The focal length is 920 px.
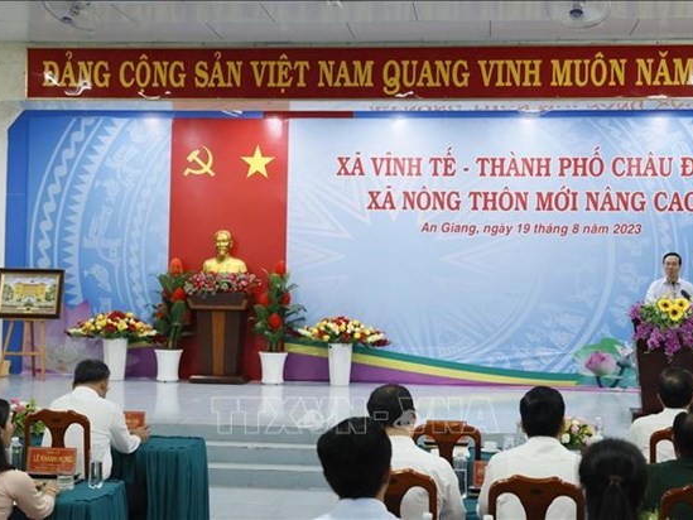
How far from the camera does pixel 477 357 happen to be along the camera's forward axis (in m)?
10.1

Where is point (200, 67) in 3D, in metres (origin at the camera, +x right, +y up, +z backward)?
(-1.24, 1.63, -7.77)

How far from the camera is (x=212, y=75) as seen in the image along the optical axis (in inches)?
306

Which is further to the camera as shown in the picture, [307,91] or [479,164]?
[479,164]

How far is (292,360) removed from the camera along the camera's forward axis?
1033 cm

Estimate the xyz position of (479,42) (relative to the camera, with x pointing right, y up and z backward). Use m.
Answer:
(1.13, 1.85, -7.80)

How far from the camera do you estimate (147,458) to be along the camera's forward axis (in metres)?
4.59

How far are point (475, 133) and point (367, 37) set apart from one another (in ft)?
8.43

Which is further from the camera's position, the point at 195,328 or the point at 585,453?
the point at 195,328

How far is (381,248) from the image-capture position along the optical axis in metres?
10.3

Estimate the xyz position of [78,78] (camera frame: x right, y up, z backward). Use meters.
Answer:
(-2.28, 1.55, -7.87)

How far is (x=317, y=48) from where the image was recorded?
25.4 ft

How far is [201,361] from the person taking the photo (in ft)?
32.9

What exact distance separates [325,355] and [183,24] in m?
4.07

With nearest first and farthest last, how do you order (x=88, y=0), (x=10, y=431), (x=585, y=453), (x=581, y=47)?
(x=585, y=453), (x=10, y=431), (x=88, y=0), (x=581, y=47)

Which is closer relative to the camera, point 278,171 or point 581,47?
point 581,47

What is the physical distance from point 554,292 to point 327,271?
8.25ft

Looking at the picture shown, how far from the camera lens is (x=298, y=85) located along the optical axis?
7.69 metres

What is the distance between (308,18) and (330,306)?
3.60m

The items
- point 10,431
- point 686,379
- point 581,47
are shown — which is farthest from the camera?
point 581,47

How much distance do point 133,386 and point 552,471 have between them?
282 inches

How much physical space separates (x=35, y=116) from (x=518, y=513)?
9132 mm

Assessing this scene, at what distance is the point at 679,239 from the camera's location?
983cm
